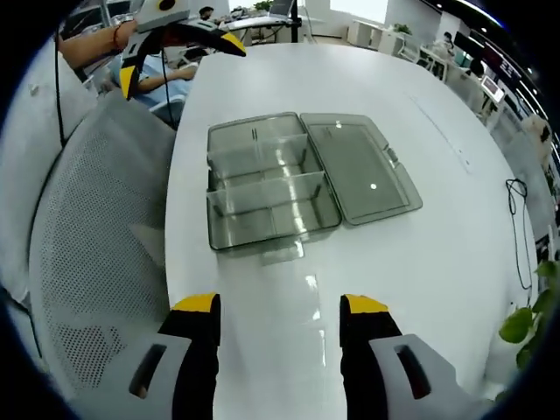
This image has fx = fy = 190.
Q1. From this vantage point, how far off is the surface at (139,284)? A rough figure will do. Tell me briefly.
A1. Depth: 15 cm.

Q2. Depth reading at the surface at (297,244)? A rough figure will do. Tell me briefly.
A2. 15 cm, roughly.

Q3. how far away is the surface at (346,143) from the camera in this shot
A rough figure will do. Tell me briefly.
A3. Its depth is about 22 cm.

